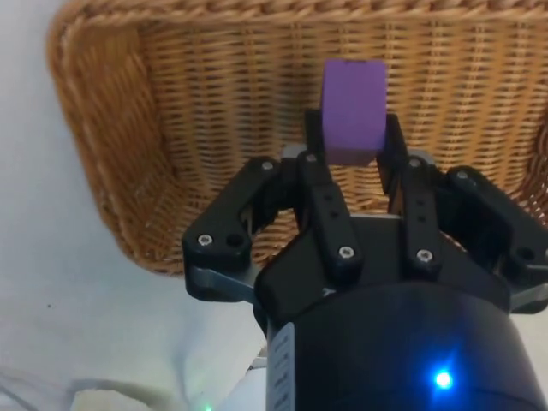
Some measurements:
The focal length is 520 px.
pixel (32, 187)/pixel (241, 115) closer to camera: pixel (241, 115)
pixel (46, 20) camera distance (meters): 0.295
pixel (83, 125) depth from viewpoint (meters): 0.264
